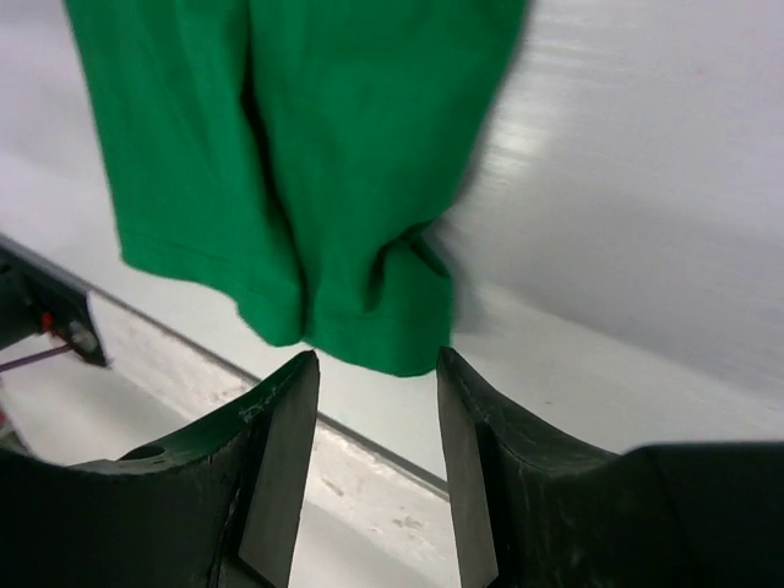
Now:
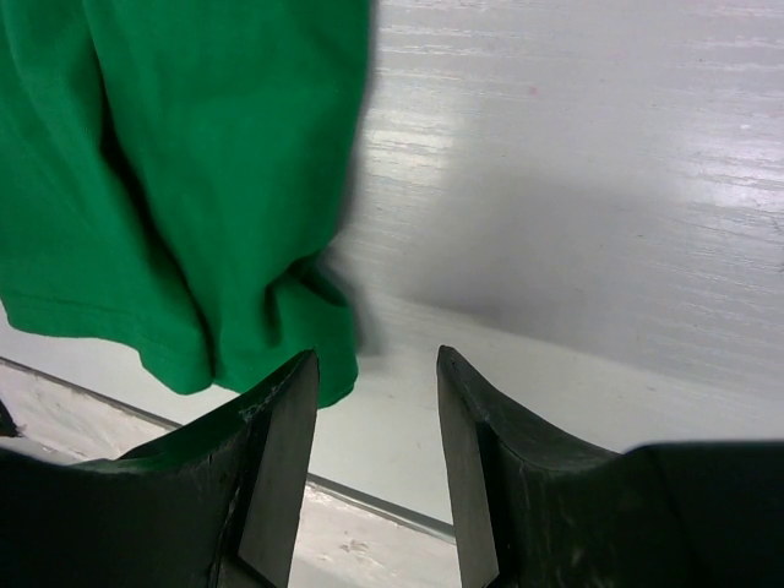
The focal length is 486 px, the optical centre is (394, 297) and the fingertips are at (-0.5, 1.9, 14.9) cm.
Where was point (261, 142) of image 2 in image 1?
[397, 104]
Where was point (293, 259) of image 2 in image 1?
[410, 223]
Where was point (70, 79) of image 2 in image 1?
[225, 27]
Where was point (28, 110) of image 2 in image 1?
[176, 57]
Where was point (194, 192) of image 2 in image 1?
[317, 150]
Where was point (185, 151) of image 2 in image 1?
[317, 107]
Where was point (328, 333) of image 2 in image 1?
[425, 304]
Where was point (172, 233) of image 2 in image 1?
[288, 188]
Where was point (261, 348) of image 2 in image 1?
[357, 310]
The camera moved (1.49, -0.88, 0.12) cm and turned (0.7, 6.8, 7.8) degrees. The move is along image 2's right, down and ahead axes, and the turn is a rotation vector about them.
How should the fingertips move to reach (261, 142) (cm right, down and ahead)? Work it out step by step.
In image 1: (397, 104)
Lens distortion: small
Without the rotation = (397, 104) rotated by (-0.7, -6.8, -7.8) degrees = (313, 114)
Shift in x = 313 - 261 = 52 px
Pixels from centre = 313 - 394 = -81 px
Depth = (focal length × move right - pixels from centre × move ahead) / shift = (486 × 1.49 - (-81) × 0.12) / 52 = (724.14 - (-9.72)) / 52 = 733.86 / 52 = 14.1 cm
Right of the camera = (x - centre x) × depth / focal length = (261 - 394) × 14.1 / 486 = -3.9 cm
Down from the camera = (y - centre y) × depth / focal length = (142 - 297) × 14.1 / 486 = -4.5 cm
Offset = (right, down, depth) - fingertips = (-3.9, -4.5, 14.1) - (-0.5, 1.9, 14.9) = (-3.4, -6.4, -0.8) cm
Would the fingertips close on that exact spot? no
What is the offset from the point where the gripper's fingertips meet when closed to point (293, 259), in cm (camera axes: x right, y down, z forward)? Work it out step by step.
In image 1: (410, 223)
Lens distortion: small
Without the rotation = (410, 223) rotated by (-0.7, -6.8, -7.8) degrees = (343, 231)
Shift in x = 343 - 293 = 50 px
Pixels from centre = 343 - 394 = -51 px
Depth = (focal length × move right - pixels from centre × move ahead) / shift = (486 × 1.49 - (-51) × 0.12) / 50 = (724.14 - (-6.12)) / 50 = 730.26 / 50 = 14.6 cm
Right of the camera = (x - centre x) × depth / focal length = (293 - 394) × 14.6 / 486 = -3.0 cm
Down from the camera = (y - centre y) × depth / focal length = (259 - 297) × 14.6 / 486 = -1.1 cm
Offset = (right, down, depth) - fingertips = (-3.0, -1.1, 14.6) - (-0.5, 1.9, 14.9) = (-2.5, -3.0, -0.3) cm
Would the fingertips close on that exact spot? no
